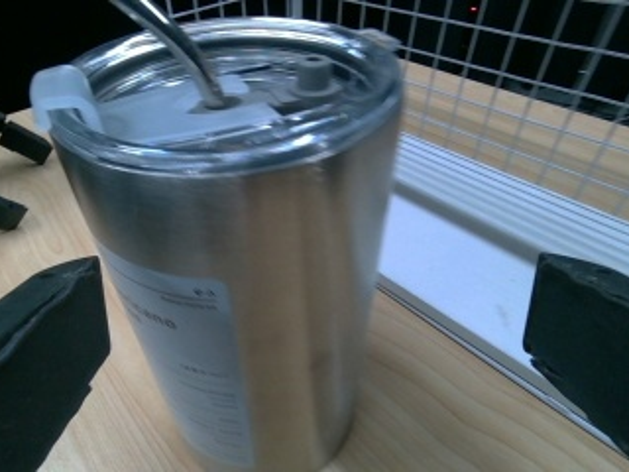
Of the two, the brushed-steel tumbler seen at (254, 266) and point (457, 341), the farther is point (457, 341).
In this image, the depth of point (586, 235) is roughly 0.288 meters.
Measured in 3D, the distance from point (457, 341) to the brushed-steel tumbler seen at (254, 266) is 0.174 meters.
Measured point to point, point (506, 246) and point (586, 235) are 0.055 meters apart.
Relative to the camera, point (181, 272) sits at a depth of 0.100 meters.
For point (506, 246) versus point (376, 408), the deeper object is point (506, 246).
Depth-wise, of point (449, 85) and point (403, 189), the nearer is point (403, 189).
